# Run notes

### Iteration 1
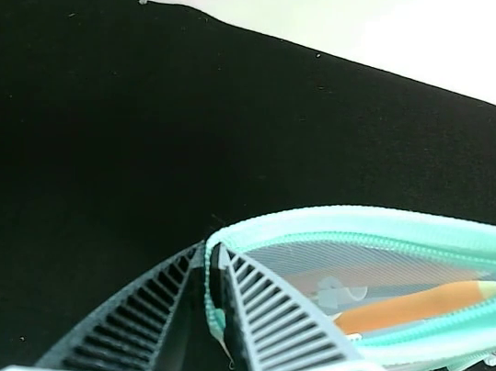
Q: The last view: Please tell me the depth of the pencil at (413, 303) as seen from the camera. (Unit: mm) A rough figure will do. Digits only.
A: 166
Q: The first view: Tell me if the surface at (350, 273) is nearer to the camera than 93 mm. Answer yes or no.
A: No

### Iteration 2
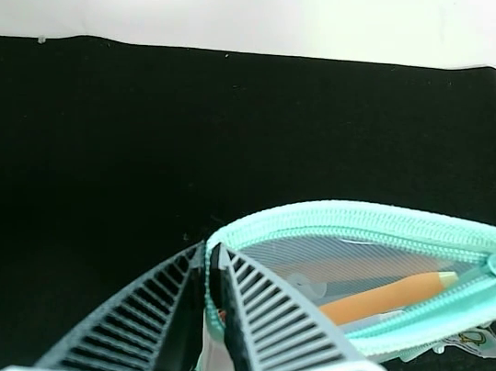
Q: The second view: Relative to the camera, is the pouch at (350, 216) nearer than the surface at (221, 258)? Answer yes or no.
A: No

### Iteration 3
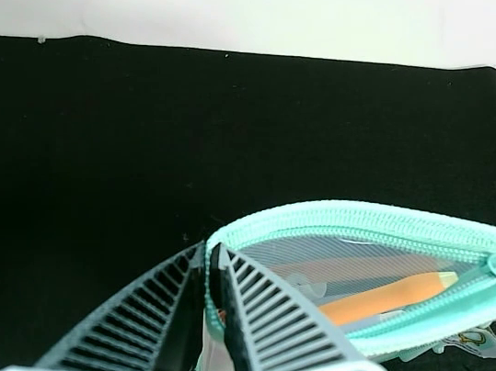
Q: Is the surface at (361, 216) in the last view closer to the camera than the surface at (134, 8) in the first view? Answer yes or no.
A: Yes
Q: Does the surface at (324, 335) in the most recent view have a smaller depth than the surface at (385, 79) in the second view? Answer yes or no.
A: Yes
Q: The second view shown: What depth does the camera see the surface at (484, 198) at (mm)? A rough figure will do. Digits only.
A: 306
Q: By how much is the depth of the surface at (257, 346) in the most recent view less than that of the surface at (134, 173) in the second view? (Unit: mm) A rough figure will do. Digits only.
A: 206
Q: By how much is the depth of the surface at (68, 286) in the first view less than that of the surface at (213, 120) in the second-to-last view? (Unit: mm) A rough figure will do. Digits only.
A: 48
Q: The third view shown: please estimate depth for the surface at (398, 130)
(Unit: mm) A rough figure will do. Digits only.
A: 313
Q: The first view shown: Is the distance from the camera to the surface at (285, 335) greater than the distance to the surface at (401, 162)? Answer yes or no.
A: No
